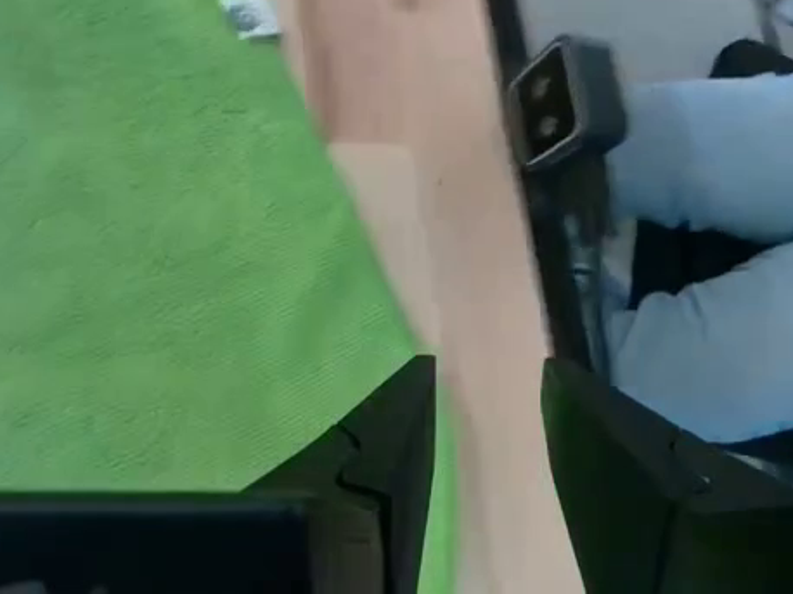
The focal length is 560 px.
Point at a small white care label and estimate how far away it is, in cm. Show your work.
Location: (248, 7)
Endpoints: (229, 18), (272, 12)
Span in the image = sqrt((272 - 229)**2 + (18 - 12)**2) = 43 px
True span ~ 1.7 cm
Depth = focal length * true span / span in the image = 560 * 1.7 / 43 = 22.1 cm
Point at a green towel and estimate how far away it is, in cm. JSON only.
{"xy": [149, 324], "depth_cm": 19.5}
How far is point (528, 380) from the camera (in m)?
0.244
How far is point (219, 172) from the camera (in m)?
0.214
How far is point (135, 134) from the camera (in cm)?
20.5
